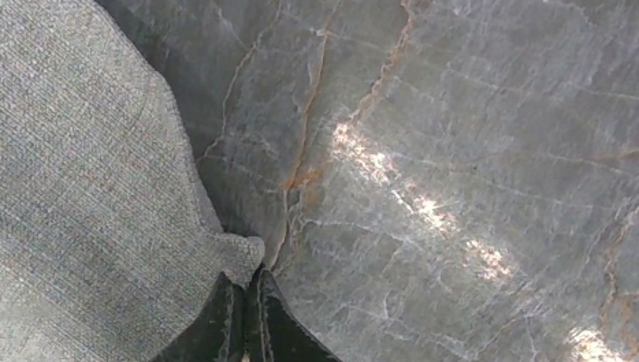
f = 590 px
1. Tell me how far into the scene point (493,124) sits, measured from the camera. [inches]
6 in
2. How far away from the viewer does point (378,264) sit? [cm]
16 cm
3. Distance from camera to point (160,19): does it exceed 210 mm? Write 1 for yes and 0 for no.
0
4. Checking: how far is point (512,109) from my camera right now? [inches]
6 in
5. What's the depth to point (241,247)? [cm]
15 cm
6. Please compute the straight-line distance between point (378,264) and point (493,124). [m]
0.04 m
